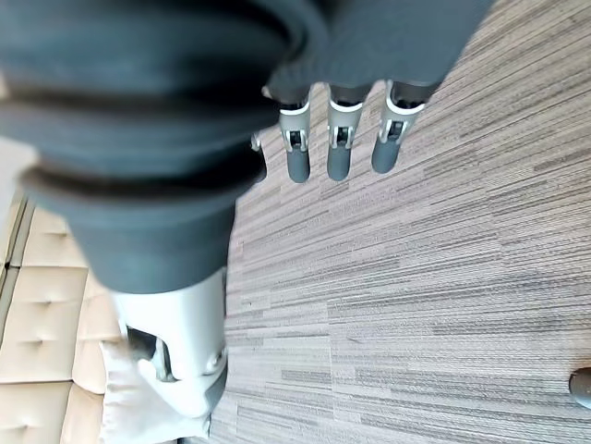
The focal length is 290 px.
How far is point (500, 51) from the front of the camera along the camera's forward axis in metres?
0.65

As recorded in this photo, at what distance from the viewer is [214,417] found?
1.14 m

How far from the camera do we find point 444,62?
70 millimetres

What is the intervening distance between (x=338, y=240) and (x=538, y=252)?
0.45 metres

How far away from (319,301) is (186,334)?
0.83 meters

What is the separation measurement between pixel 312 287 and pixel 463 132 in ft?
1.84

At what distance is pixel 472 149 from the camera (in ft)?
2.16

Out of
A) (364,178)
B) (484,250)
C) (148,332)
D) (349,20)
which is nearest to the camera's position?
(349,20)

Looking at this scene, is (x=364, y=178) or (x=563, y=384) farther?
(x=364, y=178)

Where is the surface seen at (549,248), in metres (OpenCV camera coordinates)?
(0.478, 0.022, 0.526)

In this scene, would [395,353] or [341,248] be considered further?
[341,248]

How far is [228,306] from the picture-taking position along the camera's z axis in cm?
122.7

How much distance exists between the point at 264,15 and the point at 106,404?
4.252ft

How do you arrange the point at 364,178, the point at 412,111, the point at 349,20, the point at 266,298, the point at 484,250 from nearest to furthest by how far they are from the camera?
the point at 349,20 → the point at 412,111 → the point at 484,250 → the point at 364,178 → the point at 266,298

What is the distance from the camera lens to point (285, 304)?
3.220 feet

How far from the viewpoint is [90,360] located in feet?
3.90

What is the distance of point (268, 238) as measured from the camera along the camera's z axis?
1.11 meters

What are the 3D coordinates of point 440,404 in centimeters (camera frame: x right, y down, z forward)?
(32.2, 34.5, 60.2)

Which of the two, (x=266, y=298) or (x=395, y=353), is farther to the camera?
(x=266, y=298)

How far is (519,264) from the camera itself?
553mm

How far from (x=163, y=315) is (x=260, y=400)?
104.9 cm

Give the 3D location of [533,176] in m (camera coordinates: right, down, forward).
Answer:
(0.483, -0.115, 0.567)

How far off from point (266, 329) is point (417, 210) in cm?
63.0
